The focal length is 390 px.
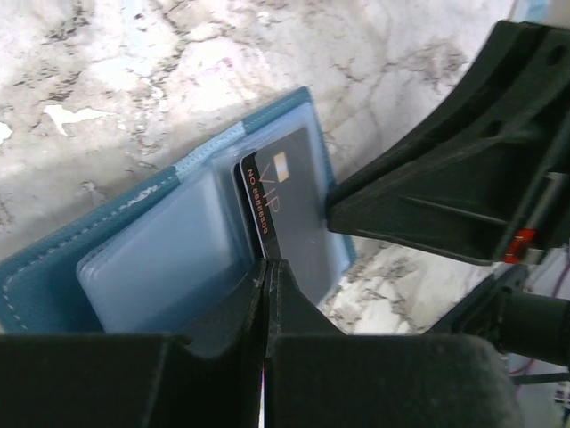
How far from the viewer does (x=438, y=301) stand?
0.314 meters

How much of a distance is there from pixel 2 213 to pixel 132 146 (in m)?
0.045

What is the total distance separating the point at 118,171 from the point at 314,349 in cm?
12.3

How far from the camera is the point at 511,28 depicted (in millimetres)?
169

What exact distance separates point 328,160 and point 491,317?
0.287 meters

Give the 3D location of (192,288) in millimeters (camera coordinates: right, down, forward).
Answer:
(-32, 26, 133)

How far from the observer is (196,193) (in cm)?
13.3

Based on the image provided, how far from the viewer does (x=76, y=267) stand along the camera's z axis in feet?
0.372

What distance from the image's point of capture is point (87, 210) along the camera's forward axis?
12.9 centimetres

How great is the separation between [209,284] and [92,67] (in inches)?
3.28

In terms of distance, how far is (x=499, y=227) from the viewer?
0.573 feet

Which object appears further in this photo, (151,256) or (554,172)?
(554,172)

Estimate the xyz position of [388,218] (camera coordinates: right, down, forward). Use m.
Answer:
(0.049, 0.002, 0.183)

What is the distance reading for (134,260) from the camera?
0.118m

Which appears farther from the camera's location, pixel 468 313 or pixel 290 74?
pixel 468 313

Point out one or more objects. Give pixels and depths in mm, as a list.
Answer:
- card (297, 223): 175 mm

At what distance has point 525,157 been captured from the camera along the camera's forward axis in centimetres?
16.2
